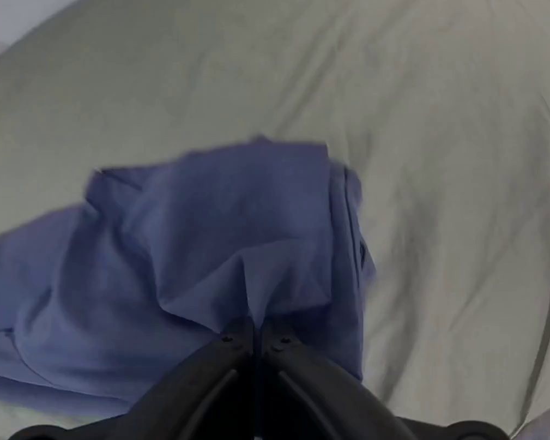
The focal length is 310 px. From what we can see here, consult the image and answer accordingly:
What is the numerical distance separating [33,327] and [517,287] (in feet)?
0.963

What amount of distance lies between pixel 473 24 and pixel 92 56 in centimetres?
52.2

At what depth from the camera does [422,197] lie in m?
0.173

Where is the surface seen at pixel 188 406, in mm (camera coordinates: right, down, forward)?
(-20, 45, 64)

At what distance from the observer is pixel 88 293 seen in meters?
0.161

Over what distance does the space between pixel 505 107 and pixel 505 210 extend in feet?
0.311

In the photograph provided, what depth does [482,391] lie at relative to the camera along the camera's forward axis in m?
0.118

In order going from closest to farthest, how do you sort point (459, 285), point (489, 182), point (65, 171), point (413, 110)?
point (459, 285)
point (489, 182)
point (413, 110)
point (65, 171)

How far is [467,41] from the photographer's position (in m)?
0.228

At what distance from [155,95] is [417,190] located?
0.255m

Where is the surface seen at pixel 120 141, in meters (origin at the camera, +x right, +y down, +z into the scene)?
(-0.144, -0.071, 0.257)

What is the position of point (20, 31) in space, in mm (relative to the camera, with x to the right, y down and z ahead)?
(-989, -715, 773)

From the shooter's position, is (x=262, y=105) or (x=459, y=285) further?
(x=262, y=105)

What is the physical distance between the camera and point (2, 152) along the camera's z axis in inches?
12.91

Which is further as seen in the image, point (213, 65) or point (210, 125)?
point (213, 65)

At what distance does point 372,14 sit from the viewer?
272 millimetres

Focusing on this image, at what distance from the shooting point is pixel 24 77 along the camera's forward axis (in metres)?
0.464

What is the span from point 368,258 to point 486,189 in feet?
0.294

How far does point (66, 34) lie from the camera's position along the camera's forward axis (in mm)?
520

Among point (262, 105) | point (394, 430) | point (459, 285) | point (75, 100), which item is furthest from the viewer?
point (75, 100)

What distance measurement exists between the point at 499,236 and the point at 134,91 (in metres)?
0.350

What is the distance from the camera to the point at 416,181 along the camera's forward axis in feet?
0.587

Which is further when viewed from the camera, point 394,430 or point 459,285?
point 459,285
